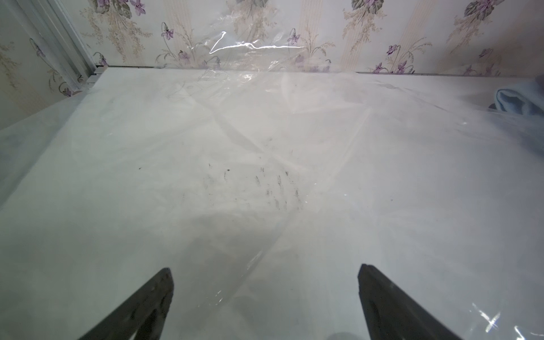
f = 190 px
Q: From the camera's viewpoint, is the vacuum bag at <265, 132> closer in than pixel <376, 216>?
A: nope
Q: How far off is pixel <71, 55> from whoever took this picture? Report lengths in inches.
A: I'd estimate 12.5in.
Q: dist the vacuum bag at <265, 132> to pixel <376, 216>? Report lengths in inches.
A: ~6.6in
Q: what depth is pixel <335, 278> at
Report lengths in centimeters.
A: Pixel <335, 278> sits about 16.8cm away.
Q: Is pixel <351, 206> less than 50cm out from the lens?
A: yep
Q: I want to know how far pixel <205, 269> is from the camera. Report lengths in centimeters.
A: Close to 16.6cm.
